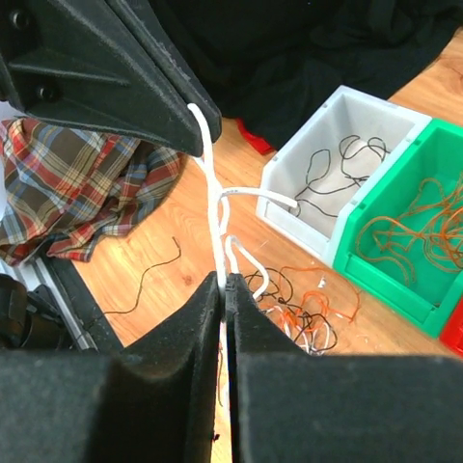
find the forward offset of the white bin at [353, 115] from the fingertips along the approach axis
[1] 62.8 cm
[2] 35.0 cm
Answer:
2
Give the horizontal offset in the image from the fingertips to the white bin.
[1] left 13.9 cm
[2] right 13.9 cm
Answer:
2
